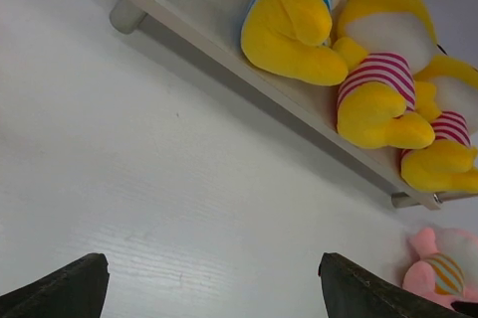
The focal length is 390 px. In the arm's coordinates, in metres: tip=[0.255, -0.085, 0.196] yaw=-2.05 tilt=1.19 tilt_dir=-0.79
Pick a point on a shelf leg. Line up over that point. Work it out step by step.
Shelf leg: at (124, 18)
Spot straight below the gripper: (73, 279)
Offset right in the picture: about 0.020 m
Offset up in the picture: about 0.221 m
Picture right, in the arm's axes = (cos(yaw), sin(yaw)) = (cos(-2.05), sin(-2.05)) = (-0.461, -0.887)
Picture up, in the arm's axes = (-sin(yaw), cos(yaw)) = (0.887, -0.461)
Move = offset right * picture right + offset up * picture up = 0.020 * (-0.461, -0.887) + 0.221 * (0.887, -0.461) = (0.187, -0.120) m
Target = tip + move = (0.255, -0.085) + (0.187, -0.120) = (0.442, -0.205) m
Length of the move = sqrt(0.187^2 + (-0.120)^2) = 0.222 m
Lined up already (within 0.02 m)? 0.222 >= 0.02, so no
